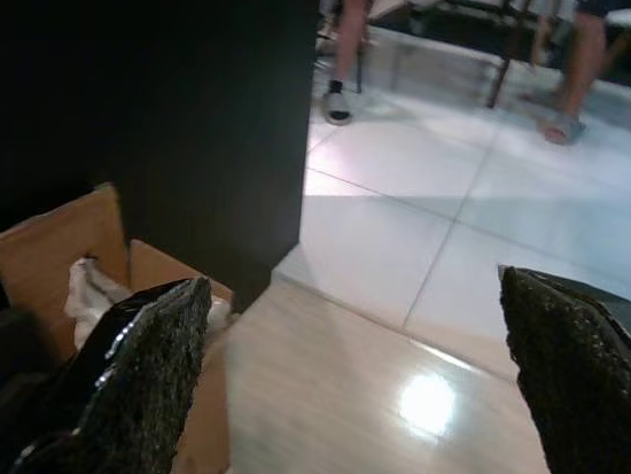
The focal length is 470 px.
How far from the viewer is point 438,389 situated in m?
0.941

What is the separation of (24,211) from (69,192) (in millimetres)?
51

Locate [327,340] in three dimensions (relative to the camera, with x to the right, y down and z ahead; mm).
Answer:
(25, 223, 1006)

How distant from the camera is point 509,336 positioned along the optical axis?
0.102 metres

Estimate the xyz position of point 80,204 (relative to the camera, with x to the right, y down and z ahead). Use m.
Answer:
(-0.250, -0.034, 0.495)

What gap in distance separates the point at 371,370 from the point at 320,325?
150 mm

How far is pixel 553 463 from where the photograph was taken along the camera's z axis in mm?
81

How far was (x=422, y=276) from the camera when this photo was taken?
3.915 ft

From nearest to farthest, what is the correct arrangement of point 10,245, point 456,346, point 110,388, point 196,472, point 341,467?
point 110,388, point 10,245, point 196,472, point 341,467, point 456,346

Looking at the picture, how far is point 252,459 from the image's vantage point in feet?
2.652

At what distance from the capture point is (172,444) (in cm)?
8.7

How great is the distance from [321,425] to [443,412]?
9.45 inches

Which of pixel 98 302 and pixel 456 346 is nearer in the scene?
pixel 98 302

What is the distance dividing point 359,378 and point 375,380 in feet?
0.107

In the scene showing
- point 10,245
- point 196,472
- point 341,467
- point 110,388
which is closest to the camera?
point 110,388

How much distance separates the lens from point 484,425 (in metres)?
0.892

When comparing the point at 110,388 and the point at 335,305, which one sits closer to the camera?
the point at 110,388

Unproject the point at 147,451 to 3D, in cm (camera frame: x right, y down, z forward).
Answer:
(-2.7, 3.4, 7.4)

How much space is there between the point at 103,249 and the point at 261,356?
1.595ft

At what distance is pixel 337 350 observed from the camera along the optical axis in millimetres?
988

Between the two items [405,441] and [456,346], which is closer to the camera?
[405,441]

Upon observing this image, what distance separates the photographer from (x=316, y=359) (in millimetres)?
964
